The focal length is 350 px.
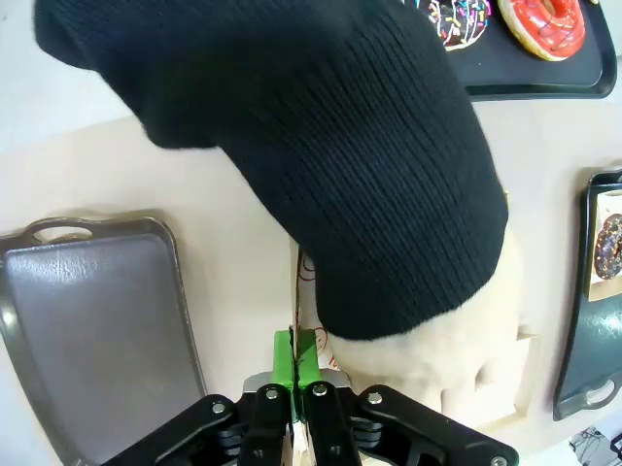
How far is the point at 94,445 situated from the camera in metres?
0.382

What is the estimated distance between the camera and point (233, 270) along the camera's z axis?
0.354 m

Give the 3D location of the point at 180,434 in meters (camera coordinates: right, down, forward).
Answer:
(-0.033, 0.052, 0.080)

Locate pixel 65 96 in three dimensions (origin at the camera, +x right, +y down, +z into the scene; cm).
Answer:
(-26.8, -16.1, 30.8)

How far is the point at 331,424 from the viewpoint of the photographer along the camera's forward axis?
0.084 m

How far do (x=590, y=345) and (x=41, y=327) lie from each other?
0.774 m

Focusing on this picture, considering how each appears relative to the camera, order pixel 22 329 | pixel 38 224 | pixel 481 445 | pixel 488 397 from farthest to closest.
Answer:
pixel 488 397 > pixel 22 329 > pixel 38 224 > pixel 481 445

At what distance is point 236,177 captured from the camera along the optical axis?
33.8cm

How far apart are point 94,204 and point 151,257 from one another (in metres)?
0.087

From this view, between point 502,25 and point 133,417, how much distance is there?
0.674 metres

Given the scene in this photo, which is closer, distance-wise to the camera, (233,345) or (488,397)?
(233,345)

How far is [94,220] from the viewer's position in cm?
31.0

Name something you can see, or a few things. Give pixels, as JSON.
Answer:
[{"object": "black sleeve", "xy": [321, 146]}]

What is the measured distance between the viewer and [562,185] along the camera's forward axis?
36.4cm

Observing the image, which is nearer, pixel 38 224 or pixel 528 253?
pixel 38 224

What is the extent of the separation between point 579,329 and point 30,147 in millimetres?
749

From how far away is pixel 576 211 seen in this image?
371mm

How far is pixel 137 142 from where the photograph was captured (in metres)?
0.325
